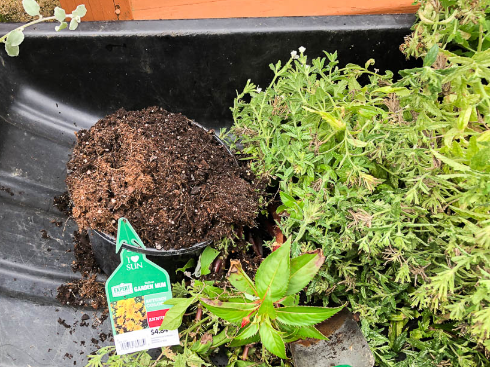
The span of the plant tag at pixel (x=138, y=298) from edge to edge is 7 centimetres.
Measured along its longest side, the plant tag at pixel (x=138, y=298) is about 14 centimetres.
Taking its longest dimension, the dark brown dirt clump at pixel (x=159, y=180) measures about 21 centimetres.
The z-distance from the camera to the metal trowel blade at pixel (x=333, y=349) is 51 centimetres.
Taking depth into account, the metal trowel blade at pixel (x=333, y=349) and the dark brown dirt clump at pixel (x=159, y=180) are 26 centimetres apart.
